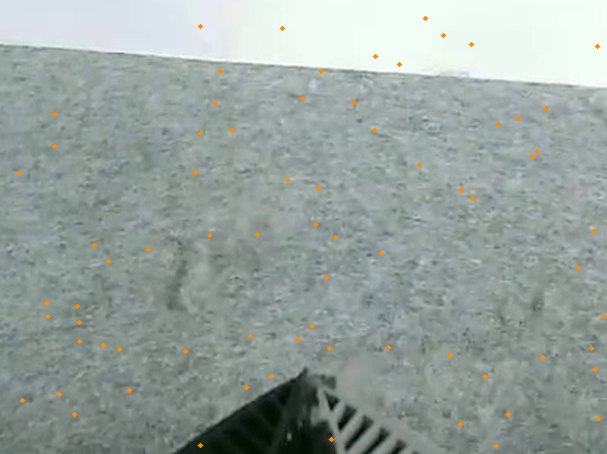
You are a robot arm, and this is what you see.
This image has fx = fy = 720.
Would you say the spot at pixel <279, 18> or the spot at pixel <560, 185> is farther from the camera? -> The spot at pixel <279, 18>.
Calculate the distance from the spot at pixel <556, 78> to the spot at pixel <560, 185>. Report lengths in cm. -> Around 12.0 centimetres.
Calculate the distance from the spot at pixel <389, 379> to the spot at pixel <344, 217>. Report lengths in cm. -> Around 10.1 centimetres.
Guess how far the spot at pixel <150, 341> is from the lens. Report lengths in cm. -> Around 27.5 centimetres.
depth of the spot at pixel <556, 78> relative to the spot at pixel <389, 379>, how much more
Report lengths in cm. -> Around 19.4 centimetres.
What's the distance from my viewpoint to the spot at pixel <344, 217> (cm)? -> Around 33.9 centimetres.
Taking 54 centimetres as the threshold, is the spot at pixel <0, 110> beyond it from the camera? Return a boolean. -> False
